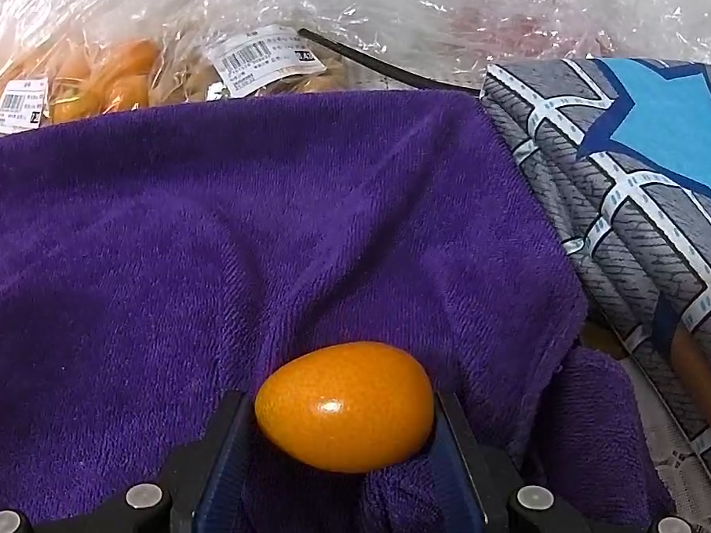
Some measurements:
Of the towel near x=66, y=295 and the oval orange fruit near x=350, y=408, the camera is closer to the oval orange fruit.
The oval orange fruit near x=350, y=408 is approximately 4.0 cm in width.
